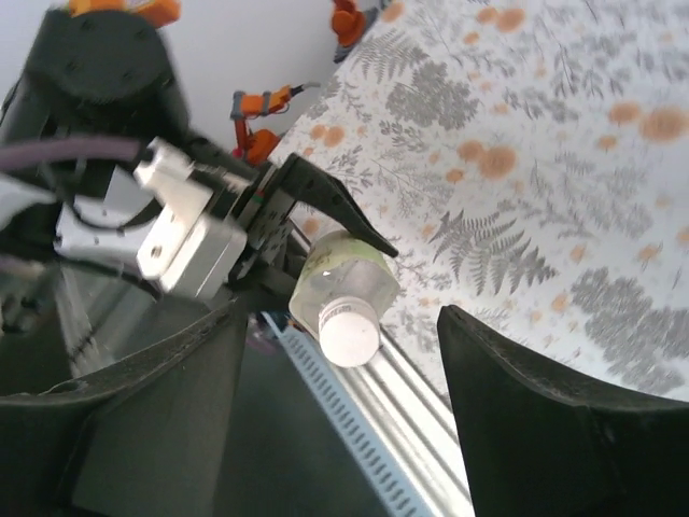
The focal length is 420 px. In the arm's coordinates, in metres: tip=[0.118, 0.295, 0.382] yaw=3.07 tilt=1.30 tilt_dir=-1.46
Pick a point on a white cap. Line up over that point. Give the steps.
White cap: at (350, 332)
Where the gripper would land: (533, 386)
Offset right in the image ≈ -0.027 m
Offset up in the image ≈ 0.004 m
Image right, in the arm's axes = (cos(yaw), sin(yaw)) = (cos(3.07), sin(3.07)) = (-0.997, 0.072)
Image up, in the arm's axes = (-sin(yaw), cos(yaw)) = (-0.072, -0.997)
Move = offset right × image right + offset up × image up = -0.027 × (-0.997, 0.072) + 0.004 × (-0.072, -0.997) = (0.027, -0.006) m
Goal = tip + move = (0.118, 0.295) + (0.027, -0.006) = (0.145, 0.289) m
Distance to move = √(0.027² + (-0.006)²) = 0.028 m
Lined up before the move (within 0.02 m)? 0.028 ≥ 0.02, so no
